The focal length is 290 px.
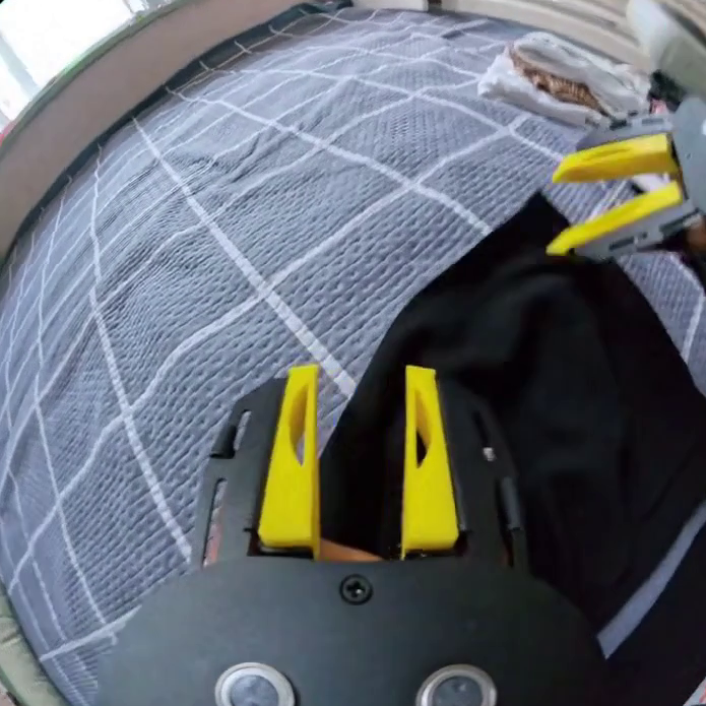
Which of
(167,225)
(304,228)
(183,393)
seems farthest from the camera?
(167,225)

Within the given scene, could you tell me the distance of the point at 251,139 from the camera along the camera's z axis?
40.7cm

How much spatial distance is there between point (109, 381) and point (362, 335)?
30.6cm

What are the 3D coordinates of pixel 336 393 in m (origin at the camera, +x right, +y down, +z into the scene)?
(-0.013, 0.033, 0.229)

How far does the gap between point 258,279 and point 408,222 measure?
0.546 ft

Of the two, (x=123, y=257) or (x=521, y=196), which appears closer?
(x=521, y=196)

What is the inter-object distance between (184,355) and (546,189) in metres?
0.446

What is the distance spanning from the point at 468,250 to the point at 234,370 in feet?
0.807

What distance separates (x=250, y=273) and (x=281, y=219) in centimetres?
8.0

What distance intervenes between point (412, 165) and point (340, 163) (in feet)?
0.315

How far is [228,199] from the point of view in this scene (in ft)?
1.148

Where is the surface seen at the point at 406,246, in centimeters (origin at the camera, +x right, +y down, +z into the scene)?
(5.2, -10.5, 26.9)

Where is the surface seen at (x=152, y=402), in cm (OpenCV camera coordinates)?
(-20.5, 4.8, 24.8)

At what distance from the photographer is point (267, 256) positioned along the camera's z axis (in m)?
0.295

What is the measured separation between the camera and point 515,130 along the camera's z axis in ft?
0.997

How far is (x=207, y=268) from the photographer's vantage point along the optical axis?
0.303 meters

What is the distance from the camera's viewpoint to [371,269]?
0.266 metres

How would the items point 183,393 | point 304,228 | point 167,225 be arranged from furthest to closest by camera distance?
point 167,225 > point 304,228 > point 183,393

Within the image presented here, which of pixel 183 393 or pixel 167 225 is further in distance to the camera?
pixel 167 225

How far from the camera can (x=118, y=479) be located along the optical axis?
8.80 inches

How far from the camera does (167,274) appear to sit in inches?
12.26

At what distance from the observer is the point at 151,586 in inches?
6.82
